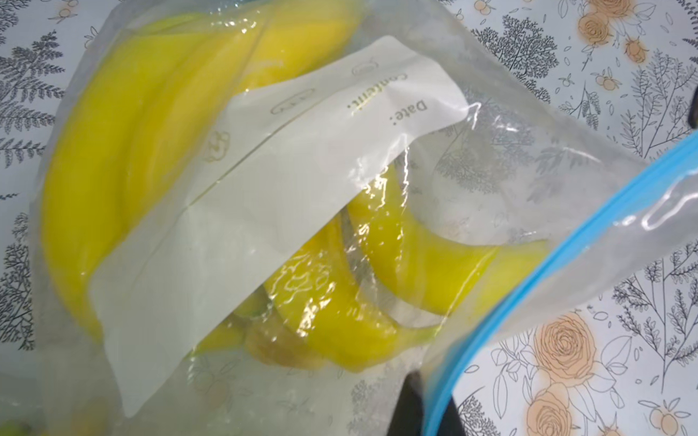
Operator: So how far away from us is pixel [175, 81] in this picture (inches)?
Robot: ~7.0 in
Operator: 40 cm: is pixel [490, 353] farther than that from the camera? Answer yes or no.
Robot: no
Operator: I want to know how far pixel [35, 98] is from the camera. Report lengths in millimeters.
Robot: ~270 mm
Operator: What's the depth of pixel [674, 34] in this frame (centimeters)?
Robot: ~25.5 cm
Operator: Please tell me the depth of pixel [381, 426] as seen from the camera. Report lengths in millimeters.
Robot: ~203 mm
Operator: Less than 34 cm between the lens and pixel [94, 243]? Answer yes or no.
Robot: yes
